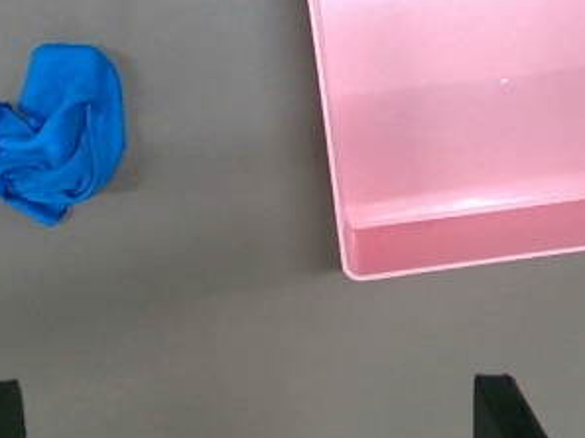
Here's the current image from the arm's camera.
<question>Is the cloth @ (56, 148) wider than a width of 6.5 cm? True or false?</question>
<answer>True.</answer>
<question>Which side of the image would the cloth @ (56, 148) move toward on its way to the pink bin @ (542, 91), the left or the right?</question>
<answer>Right.</answer>
